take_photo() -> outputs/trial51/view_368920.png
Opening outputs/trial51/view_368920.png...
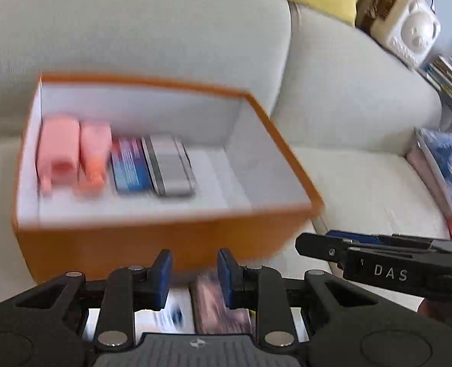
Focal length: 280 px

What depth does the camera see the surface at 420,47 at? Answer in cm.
59.2 cm.
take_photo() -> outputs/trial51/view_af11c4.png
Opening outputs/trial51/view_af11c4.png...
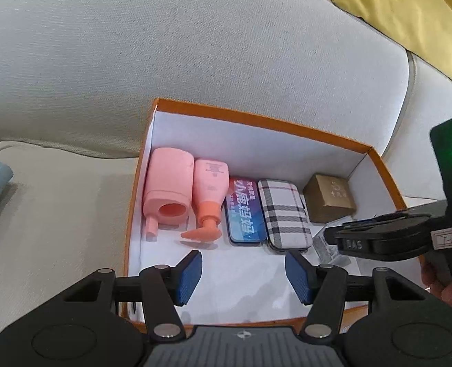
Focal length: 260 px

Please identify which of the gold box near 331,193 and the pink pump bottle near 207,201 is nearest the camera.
The pink pump bottle.
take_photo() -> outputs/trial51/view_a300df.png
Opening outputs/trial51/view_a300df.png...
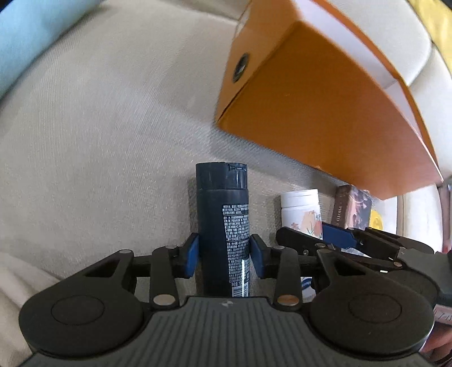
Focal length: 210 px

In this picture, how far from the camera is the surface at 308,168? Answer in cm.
21.4 cm.
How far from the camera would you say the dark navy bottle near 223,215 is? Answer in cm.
12.6 cm.
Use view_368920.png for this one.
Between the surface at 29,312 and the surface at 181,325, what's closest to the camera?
The surface at 29,312.
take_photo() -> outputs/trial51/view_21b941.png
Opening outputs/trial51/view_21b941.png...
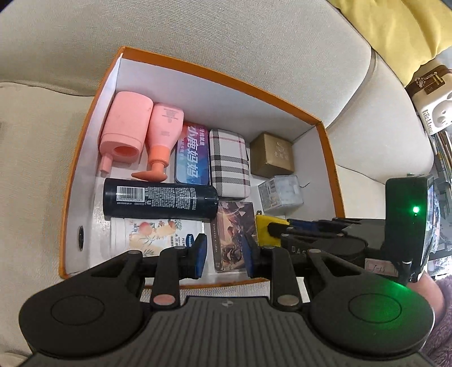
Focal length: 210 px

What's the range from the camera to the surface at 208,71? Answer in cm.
21.3 cm.
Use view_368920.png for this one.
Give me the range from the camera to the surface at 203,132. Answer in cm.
41.4 cm.
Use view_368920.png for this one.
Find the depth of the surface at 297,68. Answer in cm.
48.2 cm.
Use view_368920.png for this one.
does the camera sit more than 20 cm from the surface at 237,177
Yes.
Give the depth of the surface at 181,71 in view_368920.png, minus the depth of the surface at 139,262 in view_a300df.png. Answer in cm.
31.6 cm.
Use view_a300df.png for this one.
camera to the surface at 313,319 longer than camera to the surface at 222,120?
No.
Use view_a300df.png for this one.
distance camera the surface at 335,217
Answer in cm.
21.1 cm.
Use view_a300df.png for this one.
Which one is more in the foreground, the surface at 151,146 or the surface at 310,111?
The surface at 310,111.
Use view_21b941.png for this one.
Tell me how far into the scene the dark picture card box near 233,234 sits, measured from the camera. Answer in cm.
25.7 cm.
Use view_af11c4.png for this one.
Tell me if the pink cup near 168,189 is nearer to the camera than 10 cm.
No.
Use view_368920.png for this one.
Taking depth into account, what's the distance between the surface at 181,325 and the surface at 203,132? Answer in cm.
27.0 cm.
